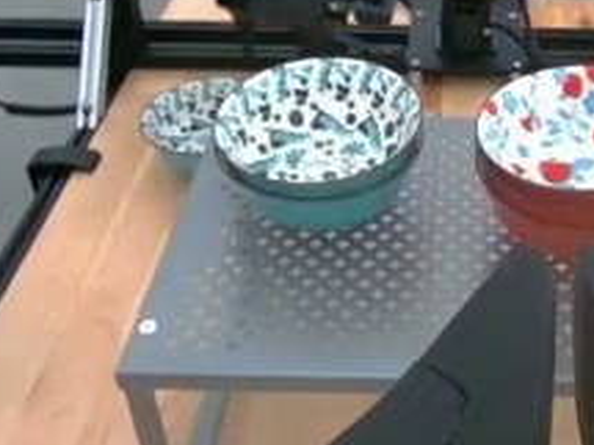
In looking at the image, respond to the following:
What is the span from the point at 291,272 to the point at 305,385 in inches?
3.02

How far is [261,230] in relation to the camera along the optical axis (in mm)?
555

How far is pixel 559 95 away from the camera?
50.2 centimetres

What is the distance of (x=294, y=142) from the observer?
0.520 metres

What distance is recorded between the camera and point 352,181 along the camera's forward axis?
482 millimetres

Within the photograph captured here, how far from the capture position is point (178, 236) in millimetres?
558

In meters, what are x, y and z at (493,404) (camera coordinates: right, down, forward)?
(0.015, 0.014, 0.067)

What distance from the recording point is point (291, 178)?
48.2 centimetres

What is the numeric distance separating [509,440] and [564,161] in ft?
1.383

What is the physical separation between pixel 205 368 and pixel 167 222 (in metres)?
0.337

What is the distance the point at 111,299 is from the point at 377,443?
697mm

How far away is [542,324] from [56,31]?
101.1cm

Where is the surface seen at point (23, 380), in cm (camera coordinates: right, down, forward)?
(-18.6, 10.8, 69.2)

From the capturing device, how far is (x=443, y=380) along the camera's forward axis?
2.82 inches

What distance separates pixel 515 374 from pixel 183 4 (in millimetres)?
1077

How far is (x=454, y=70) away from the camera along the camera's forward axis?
2.963 ft

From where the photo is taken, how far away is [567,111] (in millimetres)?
494

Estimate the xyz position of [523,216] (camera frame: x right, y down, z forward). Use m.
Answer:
(0.121, -0.002, 0.465)
